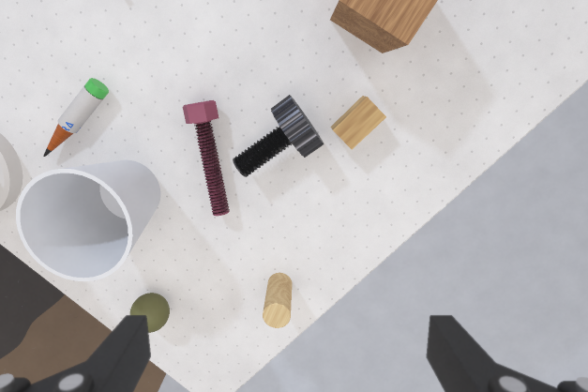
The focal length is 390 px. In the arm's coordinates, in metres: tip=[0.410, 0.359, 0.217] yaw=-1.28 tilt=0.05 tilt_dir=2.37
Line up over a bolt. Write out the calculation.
Bolt: pixel (278, 140)
Going straight down, the gripper lands at: (296, 162)
Offset right in the picture ~ -0.013 m
Offset up in the picture ~ 0.026 m
Picture right, in the arm's axes = (cos(yaw), sin(yaw)) = (cos(-1.28), sin(-1.28)) = (0.287, -0.958)
Picture up, in the arm's axes = (-sin(yaw), cos(yaw)) = (0.958, 0.287)
Move = offset right * picture right + offset up * picture up = -0.013 * (0.287, -0.958) + 0.026 * (0.958, 0.287) = (0.021, 0.020) m
New position = tip + move = (0.410, 0.359) + (0.021, 0.020) = (0.431, 0.379) m
Length of the move = sqrt(0.021**2 + 0.020**2) = 0.029 m
Lined up before moving (within 0.02 m)? 0.029 >= 0.02, so no
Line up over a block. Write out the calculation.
Block: pixel (358, 122)
Going straight down, the gripper lands at: (296, 162)
Offset right in the picture ~ 0.049 m
Offset up in the picture ~ 0.038 m
Picture right, in the arm's axes = (cos(yaw), sin(yaw)) = (cos(-1.28), sin(-1.28)) = (0.287, -0.958)
Picture up, in the arm's axes = (-sin(yaw), cos(yaw)) = (0.958, 0.287)
Move = offset right * picture right + offset up * picture up = 0.049 * (0.287, -0.958) + 0.038 * (0.958, 0.287) = (0.050, -0.036) m
New position = tip + move = (0.410, 0.359) + (0.050, -0.036) = (0.460, 0.323) m
Length of the move = sqrt(0.050**2 + (-0.036)**2) = 0.062 m
Lined up before moving (within 0.02 m)? 0.062 >= 0.02, so no
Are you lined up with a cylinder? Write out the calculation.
Cylinder: pixel (278, 301)
Going straight down, the gripper lands at: (296, 162)
Offset right in the picture ~ -0.015 m
Offset up in the picture ~ -0.107 m
Picture right, in the arm's axes = (cos(yaw), sin(yaw)) = (cos(-1.28), sin(-1.28)) = (0.287, -0.958)
Picture up, in the arm's axes = (-sin(yaw), cos(yaw)) = (0.958, 0.287)
Move = offset right * picture right + offset up * picture up = -0.015 * (0.287, -0.958) + (-0.107) * (0.958, 0.287) = (-0.107, -0.016) m
New position = tip + move = (0.410, 0.359) + (-0.107, -0.016) = (0.303, 0.343) m
Length of the move = sqrt((-0.107)**2 + (-0.016)**2) = 0.108 m
Lined up (within 0.02 m)? 0.108 >= 0.02, so no
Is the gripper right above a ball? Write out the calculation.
Ball: pixel (152, 309)
Going straight down, the gripper lands at: (296, 162)
Offset right in the picture ~ -0.133 m
Offset up in the picture ~ -0.130 m
Picture right, in the arm's axes = (cos(yaw), sin(yaw)) = (cos(-1.28), sin(-1.28)) = (0.287, -0.958)
Picture up, in the arm's axes = (-sin(yaw), cos(yaw)) = (0.958, 0.287)
Move = offset right * picture right + offset up * picture up = -0.133 * (0.287, -0.958) + (-0.130) * (0.958, 0.287) = (-0.163, 0.090) m
New position = tip + move = (0.410, 0.359) + (-0.163, 0.090) = (0.247, 0.449) m
Length of the move = sqrt((-0.163)**2 + 0.090**2) = 0.186 m
Lined up (within 0.02 m)? 0.186 >= 0.02, so no
